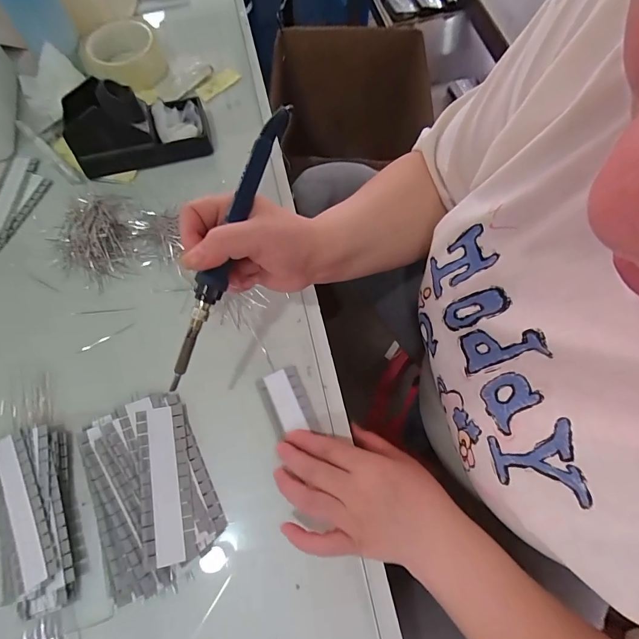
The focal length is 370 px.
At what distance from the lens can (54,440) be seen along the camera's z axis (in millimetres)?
316

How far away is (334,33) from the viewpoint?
3.271ft

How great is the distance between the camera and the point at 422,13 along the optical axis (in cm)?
130.6

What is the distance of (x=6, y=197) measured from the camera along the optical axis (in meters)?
0.448

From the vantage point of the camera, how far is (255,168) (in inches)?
10.46

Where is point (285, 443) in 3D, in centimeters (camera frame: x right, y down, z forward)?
(-3.0, 11.0, 31.6)

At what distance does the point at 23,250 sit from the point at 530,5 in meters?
1.228

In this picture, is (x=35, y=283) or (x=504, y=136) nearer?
(x=504, y=136)

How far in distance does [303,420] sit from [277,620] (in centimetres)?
16.1

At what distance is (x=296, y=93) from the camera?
102.7 cm

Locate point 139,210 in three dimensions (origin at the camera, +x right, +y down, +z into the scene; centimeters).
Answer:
(-20.7, -12.4, 42.9)

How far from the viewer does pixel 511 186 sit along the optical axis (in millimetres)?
249

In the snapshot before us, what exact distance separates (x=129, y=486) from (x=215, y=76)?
0.520 meters

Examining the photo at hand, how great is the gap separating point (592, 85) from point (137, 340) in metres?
0.393

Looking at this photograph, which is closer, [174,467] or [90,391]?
[174,467]

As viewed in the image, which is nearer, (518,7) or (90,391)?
(90,391)

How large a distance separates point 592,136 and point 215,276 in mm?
233

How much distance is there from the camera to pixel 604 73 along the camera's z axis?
19.6cm

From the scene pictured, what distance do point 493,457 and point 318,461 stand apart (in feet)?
0.423

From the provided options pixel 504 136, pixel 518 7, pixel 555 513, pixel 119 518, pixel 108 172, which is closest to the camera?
pixel 555 513

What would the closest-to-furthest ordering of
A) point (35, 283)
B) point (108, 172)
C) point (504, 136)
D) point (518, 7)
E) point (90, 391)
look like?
point (504, 136), point (90, 391), point (35, 283), point (108, 172), point (518, 7)

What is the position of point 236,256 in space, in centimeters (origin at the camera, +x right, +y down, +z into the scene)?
(-5.6, -4.2, 25.0)

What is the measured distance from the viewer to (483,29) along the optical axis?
1339 mm
